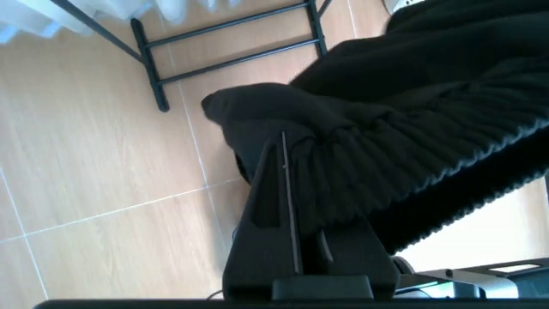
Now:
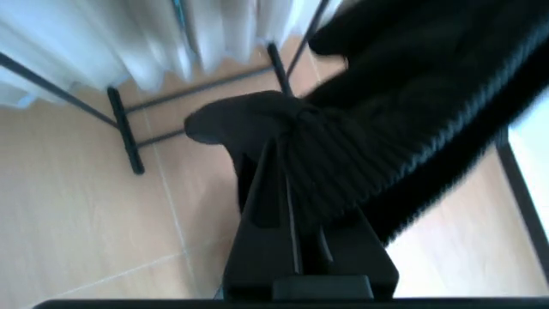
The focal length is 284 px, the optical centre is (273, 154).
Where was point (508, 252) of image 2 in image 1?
[523, 212]
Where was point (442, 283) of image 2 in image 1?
[450, 235]
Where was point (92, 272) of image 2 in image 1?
[123, 199]
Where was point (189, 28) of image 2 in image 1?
out of view
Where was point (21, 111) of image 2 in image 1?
[46, 40]
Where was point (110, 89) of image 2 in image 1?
[133, 20]
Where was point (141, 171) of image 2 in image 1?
[166, 108]
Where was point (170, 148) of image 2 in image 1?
[194, 86]
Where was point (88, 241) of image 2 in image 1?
[119, 171]
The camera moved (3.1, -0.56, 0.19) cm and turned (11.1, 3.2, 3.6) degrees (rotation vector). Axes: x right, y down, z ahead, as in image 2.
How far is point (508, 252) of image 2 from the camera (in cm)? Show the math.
Same point in image 1: (523, 212)
Lens distortion: small
With the camera's turn undone = (523, 212) rotated by (-11.1, -3.2, -3.6) degrees = (513, 252)
Shift in x = 513 − 508 = 5 px, too small to triangulate
Depth ≈ 144.8 cm
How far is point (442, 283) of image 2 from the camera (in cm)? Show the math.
Same point in image 1: (450, 235)
Lens distortion: small
With the camera's turn undone = (450, 235) rotated by (-11.1, -3.2, -3.6) degrees = (447, 283)
Shift in x = 447 − 442 = 5 px, too small to triangulate
Depth ≈ 137.2 cm
